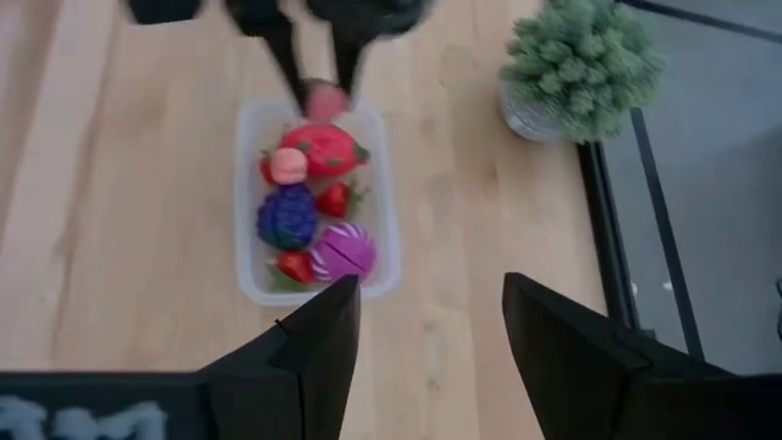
How far is the tupperware @ [314, 202] displaced sideways from the gripper fingers? -> 7.5 centimetres left.
